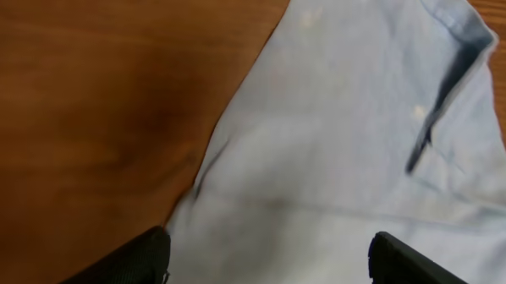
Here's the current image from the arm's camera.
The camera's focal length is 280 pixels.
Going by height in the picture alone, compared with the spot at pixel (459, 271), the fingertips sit higher.
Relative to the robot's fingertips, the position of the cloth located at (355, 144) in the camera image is higher.
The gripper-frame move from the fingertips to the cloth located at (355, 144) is 5.0cm to the right, 0.1cm up and 7.6cm forward.
